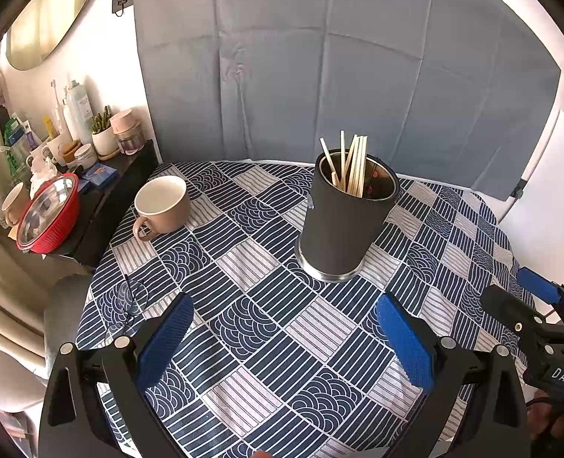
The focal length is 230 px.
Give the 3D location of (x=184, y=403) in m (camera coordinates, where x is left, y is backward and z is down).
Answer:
(0.122, -0.199, 0.216)

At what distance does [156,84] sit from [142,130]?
0.126 m

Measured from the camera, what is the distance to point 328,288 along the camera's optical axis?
0.328 meters

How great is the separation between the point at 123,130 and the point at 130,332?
16.22 inches

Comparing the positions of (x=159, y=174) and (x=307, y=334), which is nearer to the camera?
(x=307, y=334)

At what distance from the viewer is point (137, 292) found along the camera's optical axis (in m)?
0.292

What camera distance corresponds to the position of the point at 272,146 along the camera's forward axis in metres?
0.492

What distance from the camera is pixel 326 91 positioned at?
381 millimetres

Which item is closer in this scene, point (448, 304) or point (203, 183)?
point (448, 304)

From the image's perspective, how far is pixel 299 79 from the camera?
0.366 m

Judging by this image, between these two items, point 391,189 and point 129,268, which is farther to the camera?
point 129,268

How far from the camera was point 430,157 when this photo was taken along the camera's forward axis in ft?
1.555

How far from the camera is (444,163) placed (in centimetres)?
47.9

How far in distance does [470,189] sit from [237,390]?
2.596 feet

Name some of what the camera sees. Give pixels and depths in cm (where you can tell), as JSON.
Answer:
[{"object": "grey cloth backdrop", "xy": [340, 82], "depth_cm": 36.2}, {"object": "red bowl", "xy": [48, 219]}, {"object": "beige mug", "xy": [162, 206]}, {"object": "blue patterned tablecloth", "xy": [269, 344], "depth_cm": 26.7}, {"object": "dark side shelf", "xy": [99, 208], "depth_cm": 32.0}, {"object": "black cylindrical holder", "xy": [343, 226], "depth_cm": 25.2}]

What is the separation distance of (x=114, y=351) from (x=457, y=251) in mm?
546

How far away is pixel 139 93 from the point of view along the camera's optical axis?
370 mm

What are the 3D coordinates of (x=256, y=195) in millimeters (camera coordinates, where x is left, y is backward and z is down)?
(50, -448, -67)
